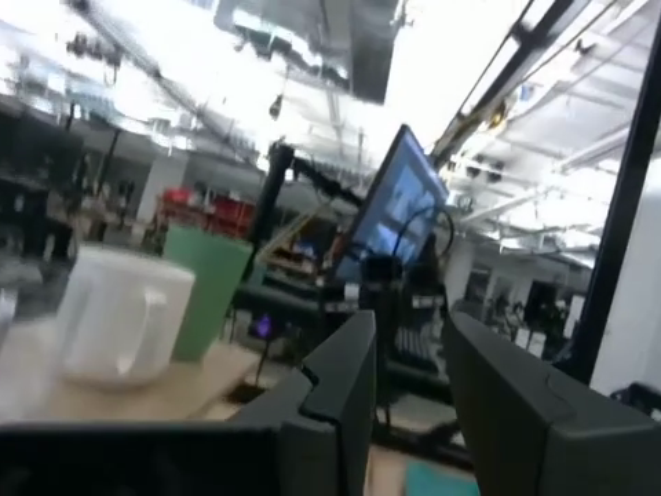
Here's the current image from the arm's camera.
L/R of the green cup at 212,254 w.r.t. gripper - left
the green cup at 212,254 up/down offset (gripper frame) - 10.0 centimetres down
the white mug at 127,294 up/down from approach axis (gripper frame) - 8.0 centimetres down
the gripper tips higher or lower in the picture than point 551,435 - higher
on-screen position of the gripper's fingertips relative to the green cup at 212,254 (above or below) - below
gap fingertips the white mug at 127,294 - 27.6 centimetres
